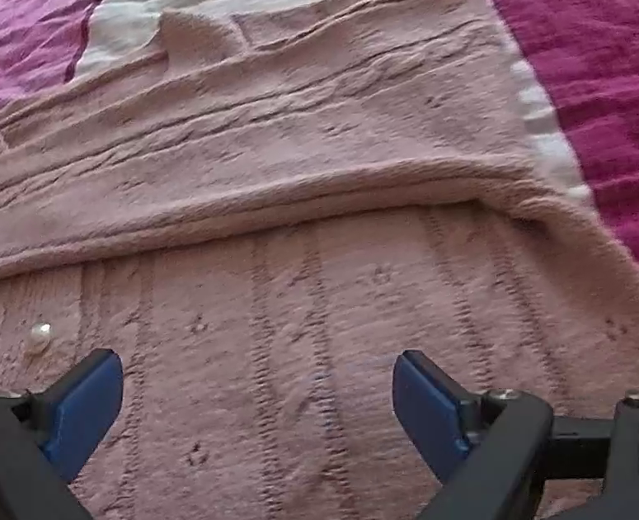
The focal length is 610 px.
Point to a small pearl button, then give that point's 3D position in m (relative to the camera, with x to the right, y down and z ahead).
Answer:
[41,337], at (-0.111, 0.032, 0.229)

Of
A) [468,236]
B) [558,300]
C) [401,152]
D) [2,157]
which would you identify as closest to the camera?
[558,300]

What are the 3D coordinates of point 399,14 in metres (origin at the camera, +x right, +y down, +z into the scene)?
(0.046, -0.132, 0.314)

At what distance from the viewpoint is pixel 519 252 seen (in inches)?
8.05

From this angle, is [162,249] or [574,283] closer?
[574,283]

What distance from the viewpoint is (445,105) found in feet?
0.858

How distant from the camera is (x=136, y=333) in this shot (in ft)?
0.746

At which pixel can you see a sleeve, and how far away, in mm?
(223,130), 292 mm

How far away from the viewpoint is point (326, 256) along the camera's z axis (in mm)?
229

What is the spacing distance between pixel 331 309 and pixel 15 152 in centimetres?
23.2

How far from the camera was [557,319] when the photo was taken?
7.20 inches

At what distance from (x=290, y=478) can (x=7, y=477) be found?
11.7 cm

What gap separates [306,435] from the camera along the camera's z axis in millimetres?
182

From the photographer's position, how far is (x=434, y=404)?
0.356 ft

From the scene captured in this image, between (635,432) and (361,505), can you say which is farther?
(361,505)

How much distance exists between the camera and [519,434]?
84 mm

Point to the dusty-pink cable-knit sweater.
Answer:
(273, 229)

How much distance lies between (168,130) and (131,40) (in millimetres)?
170

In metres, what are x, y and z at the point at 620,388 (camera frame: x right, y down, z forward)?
(0.088, 0.038, 0.161)

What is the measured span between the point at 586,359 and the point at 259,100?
207 mm
